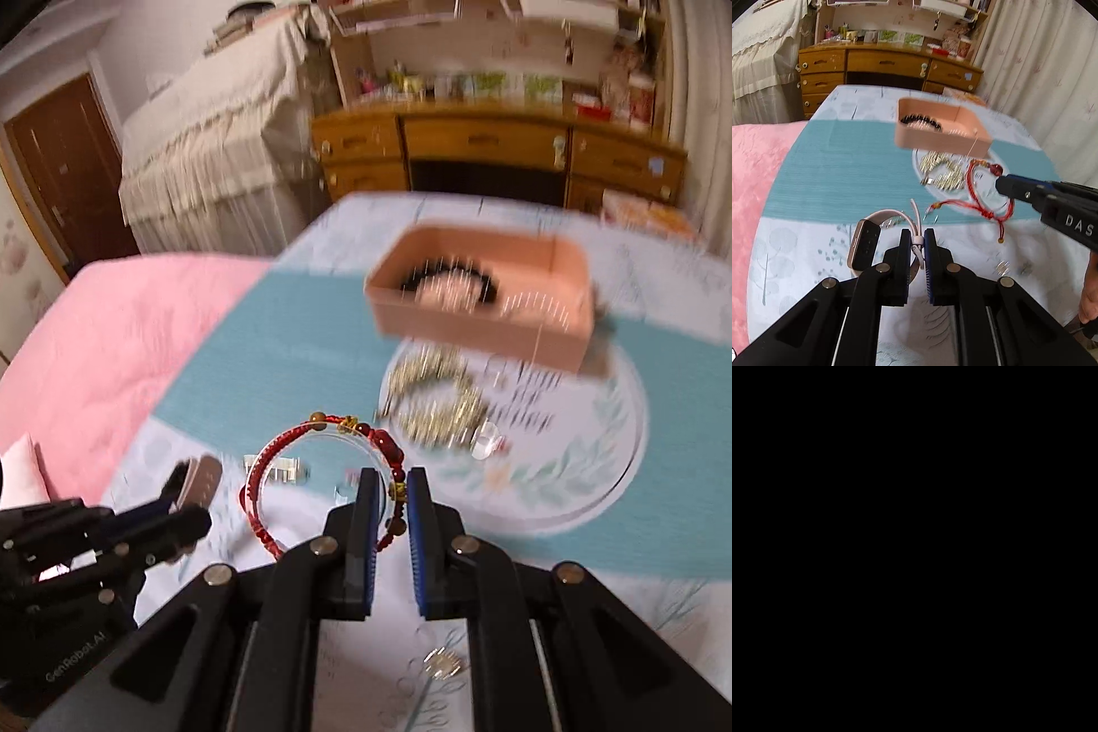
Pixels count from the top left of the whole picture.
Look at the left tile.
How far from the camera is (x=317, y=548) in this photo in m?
0.075

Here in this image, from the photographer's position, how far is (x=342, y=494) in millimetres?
214

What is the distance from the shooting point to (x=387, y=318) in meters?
0.278

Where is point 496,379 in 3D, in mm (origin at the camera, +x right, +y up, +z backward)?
(97, -10, -243)

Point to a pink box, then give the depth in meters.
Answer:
[481,293], 0.294 meters

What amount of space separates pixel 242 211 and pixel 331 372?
4.302 feet

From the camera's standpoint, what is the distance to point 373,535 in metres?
0.084

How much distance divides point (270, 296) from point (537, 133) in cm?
85.2

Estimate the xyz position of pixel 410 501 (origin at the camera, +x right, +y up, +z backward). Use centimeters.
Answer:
(1.3, -4.1, -9.9)

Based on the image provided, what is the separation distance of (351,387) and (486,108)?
0.940 meters

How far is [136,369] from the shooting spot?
1.930 ft

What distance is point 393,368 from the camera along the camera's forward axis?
273 mm

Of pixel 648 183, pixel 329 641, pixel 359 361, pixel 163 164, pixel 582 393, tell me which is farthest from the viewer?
pixel 163 164

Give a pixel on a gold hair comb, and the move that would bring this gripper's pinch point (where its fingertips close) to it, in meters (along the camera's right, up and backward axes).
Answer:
(435,394), offset (0.040, 0.024, -0.120)

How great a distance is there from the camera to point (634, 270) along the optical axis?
29.0 cm

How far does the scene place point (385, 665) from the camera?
0.448 ft

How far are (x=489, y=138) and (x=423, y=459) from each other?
3.143ft

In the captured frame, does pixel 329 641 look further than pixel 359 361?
No

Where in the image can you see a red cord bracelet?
(272,474)

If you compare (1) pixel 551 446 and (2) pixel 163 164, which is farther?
(2) pixel 163 164
